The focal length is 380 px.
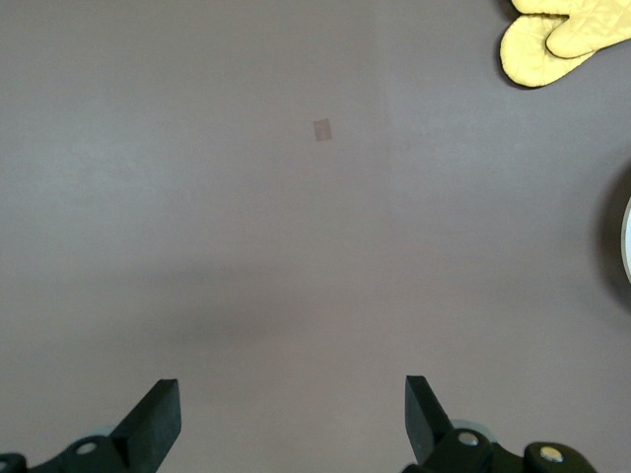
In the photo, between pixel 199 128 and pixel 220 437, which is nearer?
pixel 199 128

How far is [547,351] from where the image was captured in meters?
0.588

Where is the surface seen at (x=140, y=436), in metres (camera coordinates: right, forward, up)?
(-0.056, 0.118, -0.061)

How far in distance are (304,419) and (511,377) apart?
0.334 metres

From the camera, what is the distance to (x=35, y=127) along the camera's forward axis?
56.9cm

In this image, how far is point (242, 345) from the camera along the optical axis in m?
0.602

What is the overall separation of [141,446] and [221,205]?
479 mm

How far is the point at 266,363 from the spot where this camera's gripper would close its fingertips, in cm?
46.5

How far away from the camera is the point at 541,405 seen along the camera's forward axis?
0.600 metres

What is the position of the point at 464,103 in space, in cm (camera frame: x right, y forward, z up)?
(21.0, 54.5, 19.6)

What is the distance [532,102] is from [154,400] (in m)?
0.603

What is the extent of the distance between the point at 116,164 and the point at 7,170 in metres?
0.172

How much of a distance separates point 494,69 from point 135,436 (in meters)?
0.602

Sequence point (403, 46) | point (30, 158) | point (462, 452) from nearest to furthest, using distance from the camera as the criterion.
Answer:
point (462, 452) < point (403, 46) < point (30, 158)

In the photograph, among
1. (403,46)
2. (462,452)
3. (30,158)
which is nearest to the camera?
(462,452)

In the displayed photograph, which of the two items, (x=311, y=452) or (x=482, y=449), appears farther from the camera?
(x=311, y=452)

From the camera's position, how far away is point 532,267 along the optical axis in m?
0.572

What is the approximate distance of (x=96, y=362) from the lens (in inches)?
24.17

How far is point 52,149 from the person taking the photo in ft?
1.877

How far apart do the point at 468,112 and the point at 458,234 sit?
0.175 meters

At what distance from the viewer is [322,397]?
609 millimetres

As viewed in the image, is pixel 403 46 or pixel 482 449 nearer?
pixel 482 449

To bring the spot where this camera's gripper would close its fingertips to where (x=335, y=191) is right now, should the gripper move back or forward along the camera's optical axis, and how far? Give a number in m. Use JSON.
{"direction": "forward", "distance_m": 0.401}

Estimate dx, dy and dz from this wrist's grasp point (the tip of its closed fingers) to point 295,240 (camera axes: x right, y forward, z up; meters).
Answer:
(-0.025, 0.413, 0.062)

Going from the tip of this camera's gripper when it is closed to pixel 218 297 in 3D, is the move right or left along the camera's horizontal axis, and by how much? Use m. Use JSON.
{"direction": "left", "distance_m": 0.145}

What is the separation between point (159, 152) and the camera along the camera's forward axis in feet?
1.862

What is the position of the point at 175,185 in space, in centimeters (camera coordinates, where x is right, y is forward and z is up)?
(-21.6, 57.3, 8.3)
